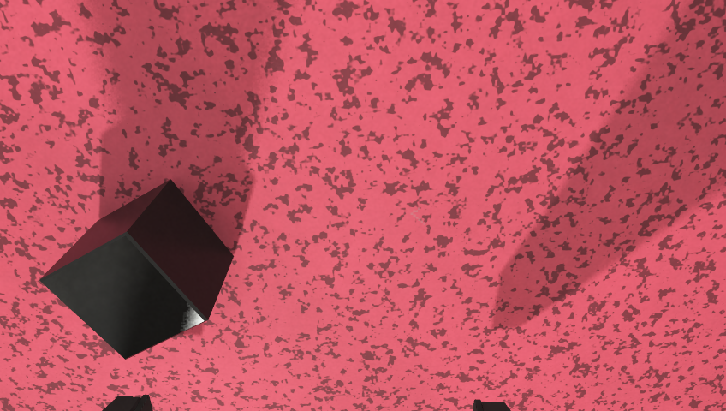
(1) Tell me whether the spot at (724, 401) is closer to the camera than the block at (143, 271).
Solution: No.
(2) camera to the spot at (115, 33) distance pls
Answer in millimetres. No need to be exact.
Solution: Approx. 82mm.
(3) For the log: distance between the block at (143, 271) and the spot at (481, 146) (millimetres)? No need to be exact.
Solution: Approx. 67mm.
(4) Estimate the distance that separates the spot at (724, 401) and the spot at (341, 51). Answer in millimetres. No need to be exact.
Solution: Approx. 139mm.
